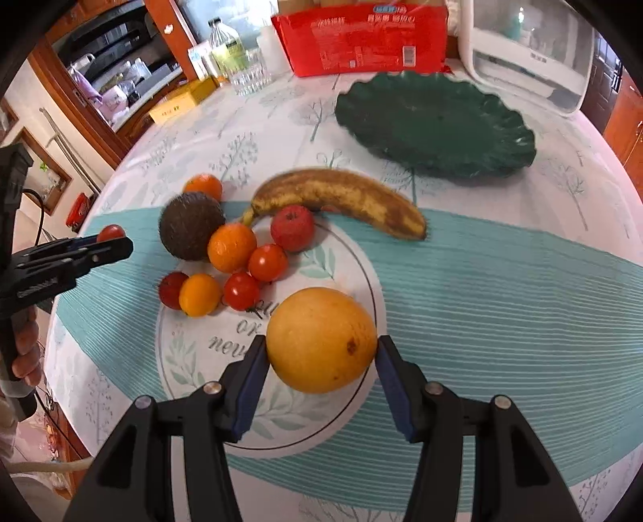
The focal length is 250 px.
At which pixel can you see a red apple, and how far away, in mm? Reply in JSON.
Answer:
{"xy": [291, 227], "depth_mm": 171}

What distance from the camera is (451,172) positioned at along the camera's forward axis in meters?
0.169

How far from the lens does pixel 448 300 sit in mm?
154

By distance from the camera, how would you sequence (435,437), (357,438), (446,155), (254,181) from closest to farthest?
(435,437) → (357,438) → (446,155) → (254,181)

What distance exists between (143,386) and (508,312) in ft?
1.050

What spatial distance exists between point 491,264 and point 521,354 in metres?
0.073

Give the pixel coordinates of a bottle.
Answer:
(226, 43)

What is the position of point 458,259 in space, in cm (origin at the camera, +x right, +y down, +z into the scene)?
(10.2, -1.3, 16.3)

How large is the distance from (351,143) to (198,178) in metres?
0.164

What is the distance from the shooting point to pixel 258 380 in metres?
0.091

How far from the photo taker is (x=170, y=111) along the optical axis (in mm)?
436

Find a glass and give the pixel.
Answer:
(249, 76)

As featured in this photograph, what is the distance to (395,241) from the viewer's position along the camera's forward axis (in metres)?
0.180

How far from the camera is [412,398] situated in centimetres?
7.1

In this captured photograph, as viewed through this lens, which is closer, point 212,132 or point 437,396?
point 437,396

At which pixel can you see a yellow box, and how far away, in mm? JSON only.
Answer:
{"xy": [181, 100], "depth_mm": 407}

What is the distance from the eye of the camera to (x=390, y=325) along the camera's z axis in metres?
0.156

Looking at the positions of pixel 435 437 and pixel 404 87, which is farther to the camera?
pixel 404 87

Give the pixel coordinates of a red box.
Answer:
(361, 36)

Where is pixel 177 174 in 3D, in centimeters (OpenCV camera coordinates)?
(-21.2, -14.9, 29.3)

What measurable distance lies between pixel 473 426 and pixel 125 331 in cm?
30.6

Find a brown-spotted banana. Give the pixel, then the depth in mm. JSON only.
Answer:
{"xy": [342, 197], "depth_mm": 171}

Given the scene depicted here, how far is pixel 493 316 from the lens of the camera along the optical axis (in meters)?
0.141
